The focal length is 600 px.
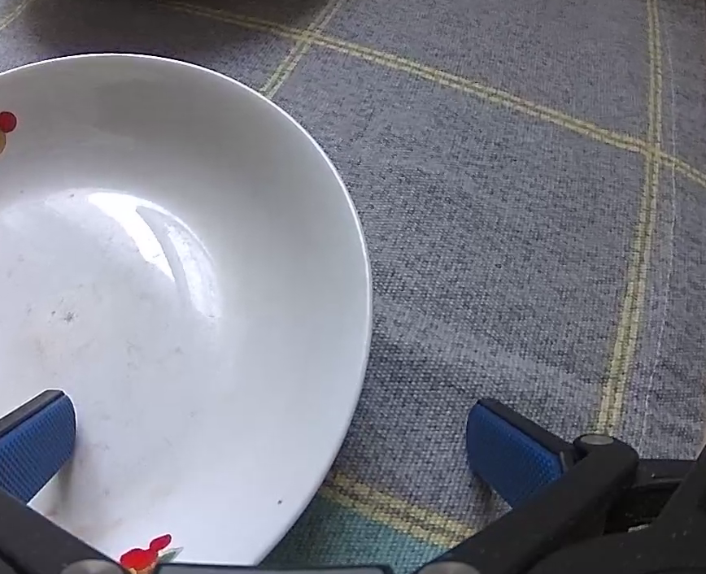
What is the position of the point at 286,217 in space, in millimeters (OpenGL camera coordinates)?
(-17, 18, -155)

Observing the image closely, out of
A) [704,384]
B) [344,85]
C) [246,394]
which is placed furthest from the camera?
[344,85]

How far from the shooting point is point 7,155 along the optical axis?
0.176 metres

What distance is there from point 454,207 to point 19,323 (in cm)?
13.8

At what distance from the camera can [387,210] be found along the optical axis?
0.189m

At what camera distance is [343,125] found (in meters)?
0.207

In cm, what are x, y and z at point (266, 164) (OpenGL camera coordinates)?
(-2.3, 3.3, -16.1)

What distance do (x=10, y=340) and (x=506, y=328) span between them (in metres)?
0.143

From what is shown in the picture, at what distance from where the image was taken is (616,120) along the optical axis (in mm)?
218

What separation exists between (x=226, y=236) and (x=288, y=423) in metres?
0.061

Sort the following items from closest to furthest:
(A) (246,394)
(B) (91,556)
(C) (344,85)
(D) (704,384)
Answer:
(B) (91,556) → (A) (246,394) → (D) (704,384) → (C) (344,85)

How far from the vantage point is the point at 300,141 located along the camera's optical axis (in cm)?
15.8

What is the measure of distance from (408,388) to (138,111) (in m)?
0.116

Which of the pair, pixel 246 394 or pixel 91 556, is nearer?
pixel 91 556

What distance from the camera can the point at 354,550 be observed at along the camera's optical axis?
0.456 ft

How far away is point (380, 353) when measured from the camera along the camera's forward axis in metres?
0.164

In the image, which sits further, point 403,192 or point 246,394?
point 403,192

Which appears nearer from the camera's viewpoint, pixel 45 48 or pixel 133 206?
pixel 133 206

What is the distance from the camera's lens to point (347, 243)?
142 millimetres

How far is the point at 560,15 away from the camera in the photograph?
0.833ft

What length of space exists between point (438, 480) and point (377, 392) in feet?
0.095

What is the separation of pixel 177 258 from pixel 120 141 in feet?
0.151

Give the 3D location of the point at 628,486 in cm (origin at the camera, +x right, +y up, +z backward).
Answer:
(4.5, -3.2, -8.7)
